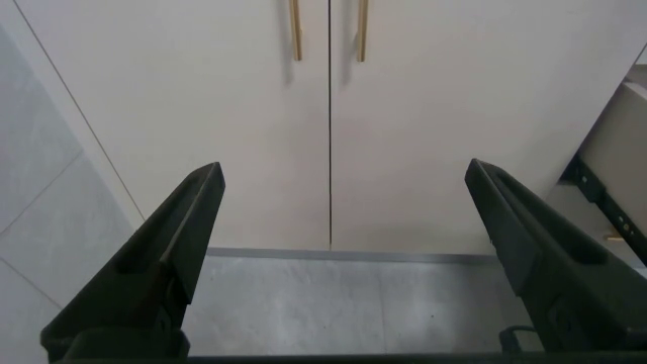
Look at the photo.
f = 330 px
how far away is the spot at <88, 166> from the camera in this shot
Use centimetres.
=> 60.3 centimetres, roughly.
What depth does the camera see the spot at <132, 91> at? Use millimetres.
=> Close to 508 millimetres.
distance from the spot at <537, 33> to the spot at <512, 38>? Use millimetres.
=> I get 31 millimetres.
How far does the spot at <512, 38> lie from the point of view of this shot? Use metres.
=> Depth: 0.441 metres.
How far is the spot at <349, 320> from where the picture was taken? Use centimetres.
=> Close to 78.9 centimetres.
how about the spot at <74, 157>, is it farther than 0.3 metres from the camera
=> Yes
